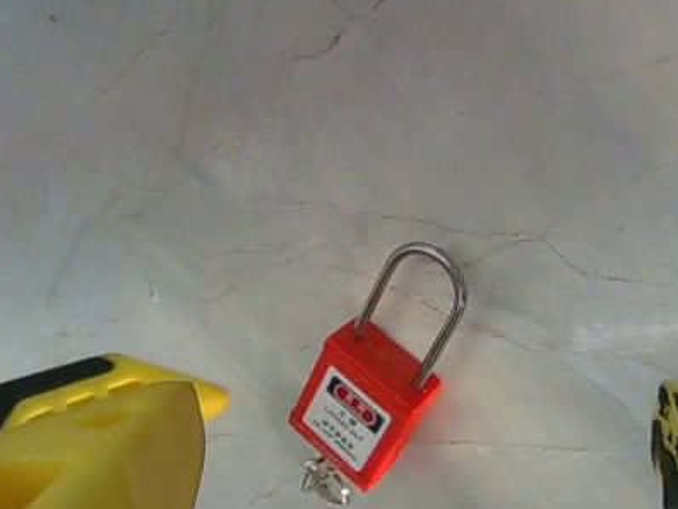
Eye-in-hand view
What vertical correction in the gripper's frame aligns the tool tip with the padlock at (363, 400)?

Down by 9.6cm.

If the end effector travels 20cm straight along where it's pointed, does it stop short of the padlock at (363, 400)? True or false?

False.

